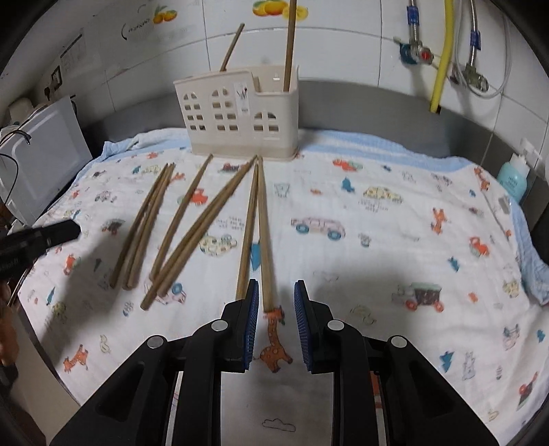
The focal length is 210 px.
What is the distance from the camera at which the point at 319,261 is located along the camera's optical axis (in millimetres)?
186

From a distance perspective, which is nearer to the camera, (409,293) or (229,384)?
(229,384)

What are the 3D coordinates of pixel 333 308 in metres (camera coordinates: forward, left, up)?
(0.156, -0.047, -0.059)

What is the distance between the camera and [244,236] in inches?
8.02

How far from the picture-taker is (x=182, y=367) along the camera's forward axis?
0.064 meters

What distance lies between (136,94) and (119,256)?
449mm

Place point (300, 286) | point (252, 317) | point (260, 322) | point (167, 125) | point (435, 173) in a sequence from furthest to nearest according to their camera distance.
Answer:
1. point (167, 125)
2. point (435, 173)
3. point (260, 322)
4. point (300, 286)
5. point (252, 317)

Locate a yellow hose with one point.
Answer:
(443, 55)

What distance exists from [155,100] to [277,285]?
0.476 metres

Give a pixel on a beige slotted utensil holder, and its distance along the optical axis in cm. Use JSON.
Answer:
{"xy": [240, 113], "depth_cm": 26.3}

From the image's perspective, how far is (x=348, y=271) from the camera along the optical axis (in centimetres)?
17.7

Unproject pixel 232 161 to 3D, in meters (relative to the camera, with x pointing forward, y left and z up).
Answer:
(0.316, 0.066, 0.114)

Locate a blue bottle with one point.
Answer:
(515, 178)

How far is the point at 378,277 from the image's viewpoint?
0.170 metres

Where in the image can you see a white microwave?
[38,161]

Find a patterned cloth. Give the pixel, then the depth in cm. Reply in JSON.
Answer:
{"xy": [377, 223], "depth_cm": 21.2}

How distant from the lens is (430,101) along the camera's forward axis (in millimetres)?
271

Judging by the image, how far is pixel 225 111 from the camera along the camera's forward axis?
265mm

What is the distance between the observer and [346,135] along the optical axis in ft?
1.158

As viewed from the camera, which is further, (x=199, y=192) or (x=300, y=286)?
(x=199, y=192)

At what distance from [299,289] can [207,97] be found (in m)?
0.292

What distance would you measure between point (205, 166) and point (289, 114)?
15.2 cm
